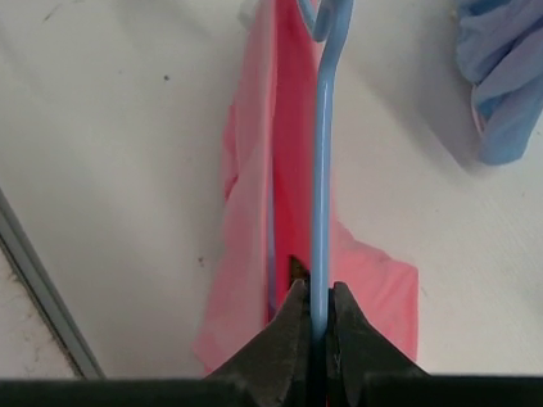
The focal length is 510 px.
Checking: how far is the point at <171, 194> from my camera right now, in centimetres? Just the number.
47.9

distance from camera to the point at <487, 248>, in centimetres? Just the number.
47.1

distance from camera to the point at <58, 334>, in centimetres? Just the number.
44.3

